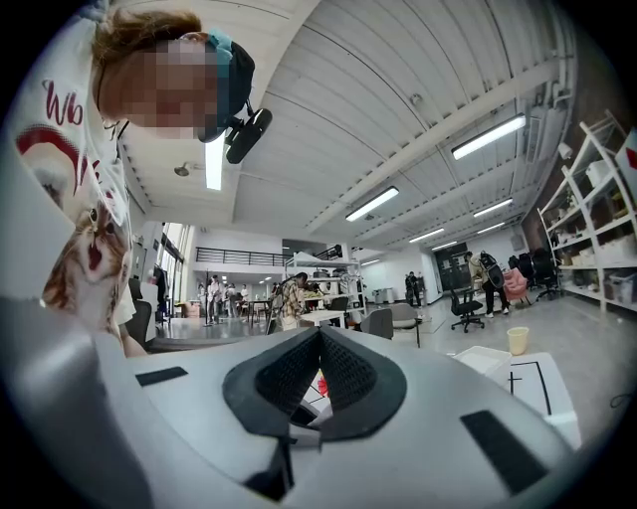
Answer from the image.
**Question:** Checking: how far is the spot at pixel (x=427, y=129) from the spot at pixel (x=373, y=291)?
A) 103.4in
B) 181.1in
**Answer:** B) 181.1in

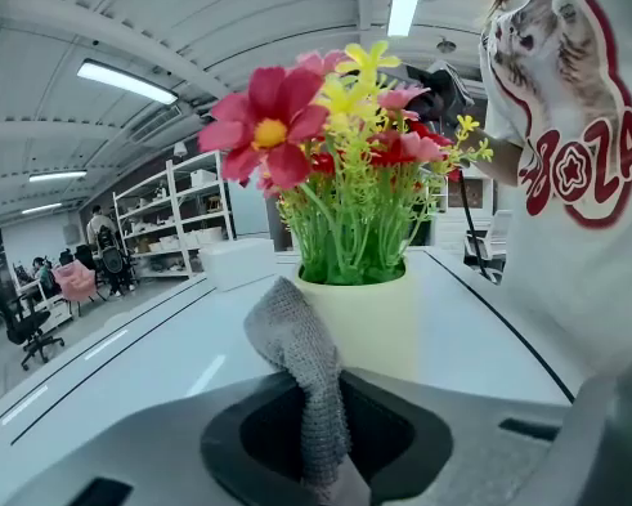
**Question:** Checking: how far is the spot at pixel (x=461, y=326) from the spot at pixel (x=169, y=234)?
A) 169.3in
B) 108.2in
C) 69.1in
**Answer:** A) 169.3in

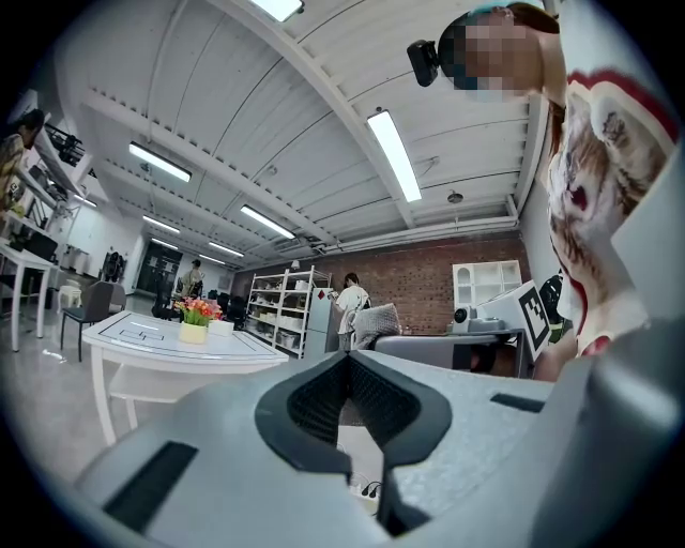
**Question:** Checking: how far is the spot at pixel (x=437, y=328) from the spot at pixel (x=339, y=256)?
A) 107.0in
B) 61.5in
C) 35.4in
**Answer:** A) 107.0in

